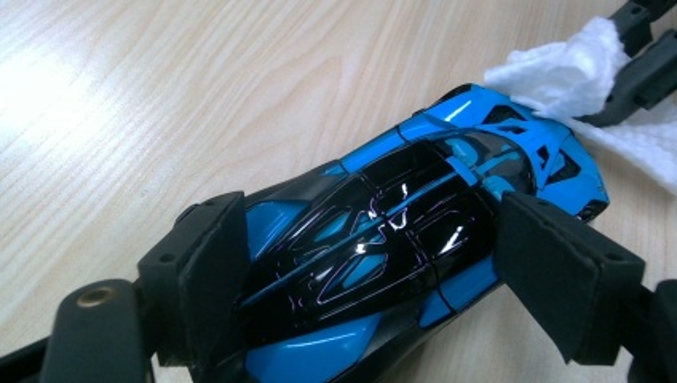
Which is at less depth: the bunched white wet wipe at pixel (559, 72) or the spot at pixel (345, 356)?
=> The spot at pixel (345, 356).
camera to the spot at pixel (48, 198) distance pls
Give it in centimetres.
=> The depth is 14 centimetres.
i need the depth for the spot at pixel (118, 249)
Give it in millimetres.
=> 133 millimetres, roughly.
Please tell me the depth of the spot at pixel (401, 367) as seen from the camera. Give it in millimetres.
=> It's roughly 112 millimetres from the lens.
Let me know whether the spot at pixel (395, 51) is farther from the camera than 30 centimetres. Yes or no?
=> no
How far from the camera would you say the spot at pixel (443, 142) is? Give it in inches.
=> I'd estimate 4 inches.
